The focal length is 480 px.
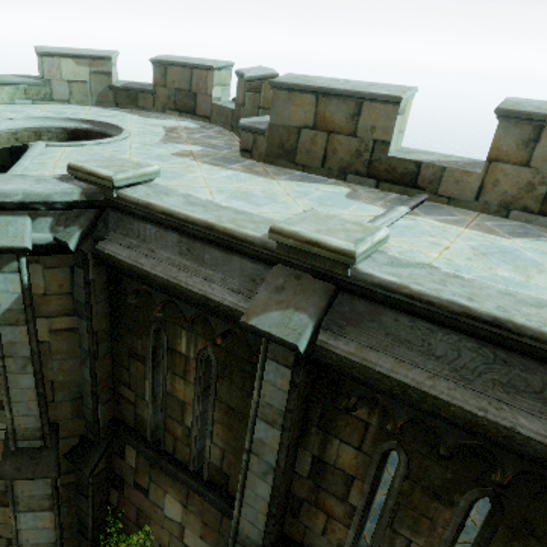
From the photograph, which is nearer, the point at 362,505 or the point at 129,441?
the point at 362,505

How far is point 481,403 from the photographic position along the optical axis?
476 centimetres

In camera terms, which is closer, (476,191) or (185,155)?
(476,191)

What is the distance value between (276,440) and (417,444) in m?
1.61

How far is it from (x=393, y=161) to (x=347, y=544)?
19.0ft

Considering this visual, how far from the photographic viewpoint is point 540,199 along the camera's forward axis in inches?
295

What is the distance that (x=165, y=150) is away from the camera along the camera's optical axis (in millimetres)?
9763

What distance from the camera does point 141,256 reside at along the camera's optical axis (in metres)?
6.66

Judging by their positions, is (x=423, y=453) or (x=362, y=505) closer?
(x=423, y=453)

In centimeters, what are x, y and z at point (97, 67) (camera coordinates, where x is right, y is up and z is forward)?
(-524, 608, 1405)

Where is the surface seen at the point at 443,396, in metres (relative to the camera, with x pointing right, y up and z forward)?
(1.57, -1.18, 4.85)

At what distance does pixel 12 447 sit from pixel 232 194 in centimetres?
586

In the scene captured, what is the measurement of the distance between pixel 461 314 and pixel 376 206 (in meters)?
3.36

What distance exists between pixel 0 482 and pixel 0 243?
5360 mm

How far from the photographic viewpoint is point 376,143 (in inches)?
331

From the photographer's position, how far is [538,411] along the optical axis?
4.60 m

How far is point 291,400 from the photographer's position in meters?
5.64

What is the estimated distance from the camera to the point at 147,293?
7.00m

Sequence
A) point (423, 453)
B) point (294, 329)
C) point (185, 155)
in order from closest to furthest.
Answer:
point (294, 329)
point (423, 453)
point (185, 155)

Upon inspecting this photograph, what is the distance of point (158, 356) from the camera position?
756cm

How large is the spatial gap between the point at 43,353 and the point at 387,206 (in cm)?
600

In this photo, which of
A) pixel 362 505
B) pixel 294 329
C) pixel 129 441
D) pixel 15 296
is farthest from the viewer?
pixel 129 441

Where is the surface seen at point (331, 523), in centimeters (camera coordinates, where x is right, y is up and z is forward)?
(75, -338, 656)
